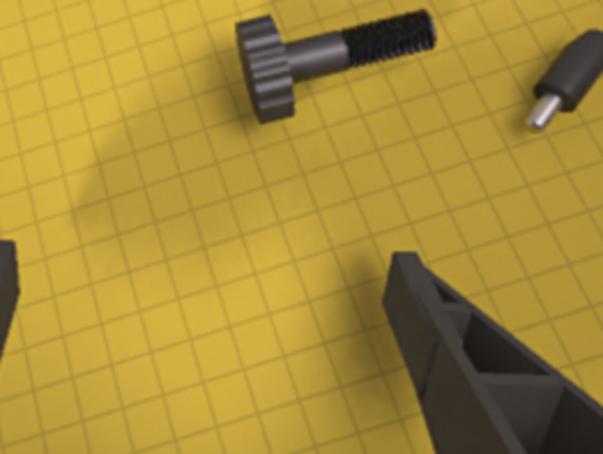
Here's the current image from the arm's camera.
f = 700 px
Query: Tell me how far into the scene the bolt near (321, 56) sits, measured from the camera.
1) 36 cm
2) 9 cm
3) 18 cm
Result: 3
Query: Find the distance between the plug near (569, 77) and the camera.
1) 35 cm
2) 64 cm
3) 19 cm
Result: 3
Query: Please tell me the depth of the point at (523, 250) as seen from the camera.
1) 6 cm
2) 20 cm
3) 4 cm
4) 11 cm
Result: 2
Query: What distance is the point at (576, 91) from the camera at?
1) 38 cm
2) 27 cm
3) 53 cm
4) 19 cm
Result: 4
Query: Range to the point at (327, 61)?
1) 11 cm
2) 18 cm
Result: 2
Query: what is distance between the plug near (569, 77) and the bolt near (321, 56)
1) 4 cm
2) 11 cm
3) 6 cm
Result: 3
